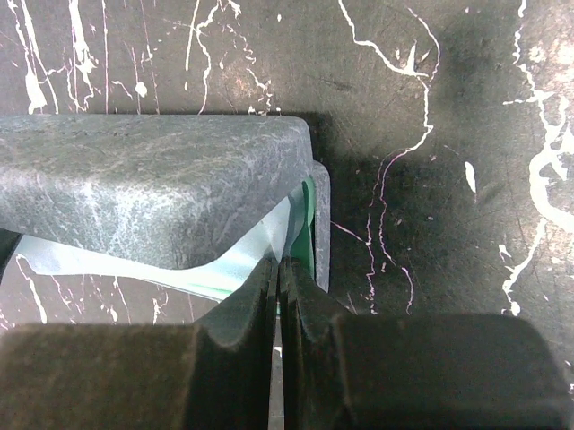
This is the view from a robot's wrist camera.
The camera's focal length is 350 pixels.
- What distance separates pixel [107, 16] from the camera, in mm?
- Approximately 156mm.
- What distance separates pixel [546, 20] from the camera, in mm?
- Approximately 95mm.
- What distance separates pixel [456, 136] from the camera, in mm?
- Approximately 113mm.
